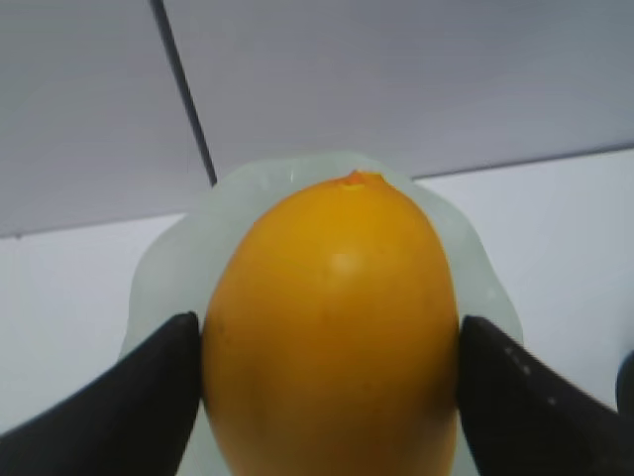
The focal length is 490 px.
* **Hand cam up/down from the gripper axis for the fruit:** up
* **the fruit distance from viewpoint:** 94 mm
